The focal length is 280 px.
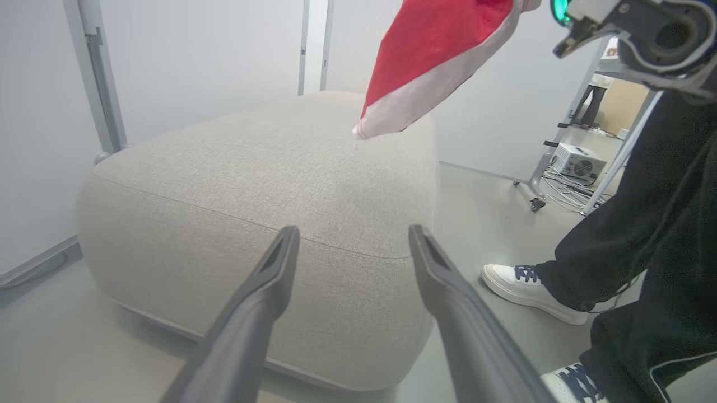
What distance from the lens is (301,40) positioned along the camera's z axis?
137.5cm

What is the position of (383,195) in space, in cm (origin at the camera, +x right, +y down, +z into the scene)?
(3.7, 0.1, 38.1)

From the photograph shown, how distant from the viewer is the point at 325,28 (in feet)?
4.136

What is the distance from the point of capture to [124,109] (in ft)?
2.090

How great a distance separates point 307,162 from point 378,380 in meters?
0.318

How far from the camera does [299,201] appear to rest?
1.125 ft

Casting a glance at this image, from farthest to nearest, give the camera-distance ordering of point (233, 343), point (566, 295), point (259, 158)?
point (566, 295) > point (259, 158) > point (233, 343)

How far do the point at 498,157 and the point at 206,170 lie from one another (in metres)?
1.264

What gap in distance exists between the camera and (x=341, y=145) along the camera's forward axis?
49.4 cm

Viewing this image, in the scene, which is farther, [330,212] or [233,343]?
[330,212]

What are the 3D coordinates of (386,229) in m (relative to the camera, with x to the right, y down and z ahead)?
(0.035, 0.043, 0.332)

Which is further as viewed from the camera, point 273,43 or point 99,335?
point 273,43

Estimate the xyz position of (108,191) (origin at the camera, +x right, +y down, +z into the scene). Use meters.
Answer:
(-0.334, -0.004, 0.356)

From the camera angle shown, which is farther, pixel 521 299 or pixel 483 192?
pixel 483 192

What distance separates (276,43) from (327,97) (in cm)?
53.9

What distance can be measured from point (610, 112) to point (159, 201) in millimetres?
4541

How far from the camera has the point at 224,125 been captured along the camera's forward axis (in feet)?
1.692

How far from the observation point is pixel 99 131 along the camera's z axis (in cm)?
59.4

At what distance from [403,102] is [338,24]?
119.2 centimetres

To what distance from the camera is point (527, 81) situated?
1.116 meters

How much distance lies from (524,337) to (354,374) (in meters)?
0.486

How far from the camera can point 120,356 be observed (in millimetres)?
455

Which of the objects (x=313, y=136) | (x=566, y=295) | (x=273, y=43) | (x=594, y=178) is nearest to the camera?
(x=313, y=136)
